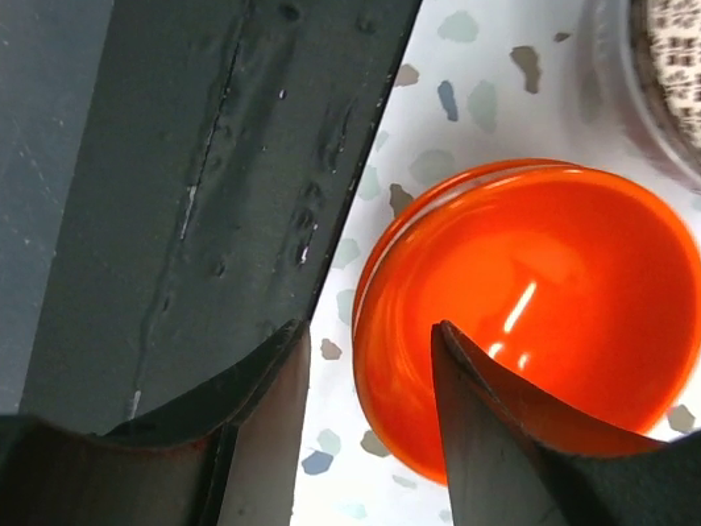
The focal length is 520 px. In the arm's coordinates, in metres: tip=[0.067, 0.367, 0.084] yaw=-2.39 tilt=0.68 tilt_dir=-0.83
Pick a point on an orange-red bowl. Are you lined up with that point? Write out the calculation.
Orange-red bowl: at (560, 263)
Where the gripper would land if it went straight down: (367, 328)
Error right in the image ≈ 0.068 m
Error up in the image ≈ 0.013 m
Image right, in the arm's axes = (cos(yaw), sin(yaw)) = (cos(-2.39), sin(-2.39)) = (-0.731, -0.683)
Image up, in the arm's axes = (-sin(yaw), cos(yaw)) = (0.683, -0.731)
Move = error right × image right + error up × image up = 0.068 × (-0.731, -0.683) + 0.013 × (0.683, -0.731) = (-0.041, -0.056) m
Goal = tip + move = (0.067, 0.367) + (-0.041, -0.056) = (0.026, 0.311) m
Length of the move = √((-0.041)² + (-0.056)²) = 0.069 m
Lined up (within 0.02 m)? 0.069 ≥ 0.02, so no
